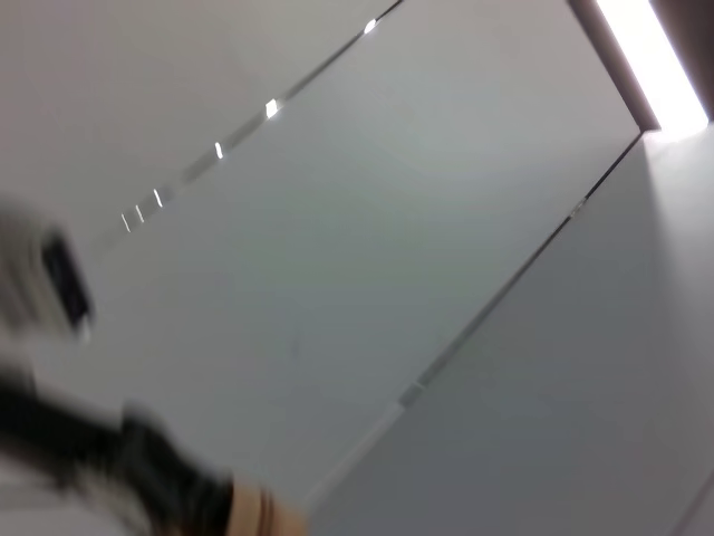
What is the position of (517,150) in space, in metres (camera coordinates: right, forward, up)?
(0.238, 1.056, 0.186)

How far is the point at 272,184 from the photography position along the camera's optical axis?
2.744 feet

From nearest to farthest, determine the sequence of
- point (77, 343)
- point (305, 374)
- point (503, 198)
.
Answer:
point (77, 343) → point (305, 374) → point (503, 198)

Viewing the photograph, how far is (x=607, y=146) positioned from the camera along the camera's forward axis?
1.153 m

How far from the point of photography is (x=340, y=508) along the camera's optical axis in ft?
2.796

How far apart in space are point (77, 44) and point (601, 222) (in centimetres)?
77.4

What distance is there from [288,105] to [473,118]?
30.5 cm

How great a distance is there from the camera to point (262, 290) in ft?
2.748

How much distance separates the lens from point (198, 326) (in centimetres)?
79.7

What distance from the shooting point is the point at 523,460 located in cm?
77.0

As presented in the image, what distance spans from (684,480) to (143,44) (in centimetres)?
71.1

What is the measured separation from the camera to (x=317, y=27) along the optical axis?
85.6 cm

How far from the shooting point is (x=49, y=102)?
0.699 metres

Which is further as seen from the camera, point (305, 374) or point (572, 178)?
point (572, 178)

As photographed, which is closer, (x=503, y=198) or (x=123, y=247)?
(x=123, y=247)

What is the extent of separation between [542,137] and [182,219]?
23.58 inches

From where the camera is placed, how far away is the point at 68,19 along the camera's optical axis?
70.5 cm

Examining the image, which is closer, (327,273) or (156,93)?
(156,93)

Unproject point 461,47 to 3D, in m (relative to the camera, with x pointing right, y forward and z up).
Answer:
(0.140, 0.986, 0.323)

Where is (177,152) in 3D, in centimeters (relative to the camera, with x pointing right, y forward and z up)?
(-21.2, 77.1, 13.3)

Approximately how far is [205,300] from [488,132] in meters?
0.499

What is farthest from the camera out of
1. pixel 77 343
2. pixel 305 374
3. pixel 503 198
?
pixel 503 198

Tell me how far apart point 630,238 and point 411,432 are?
0.430 metres
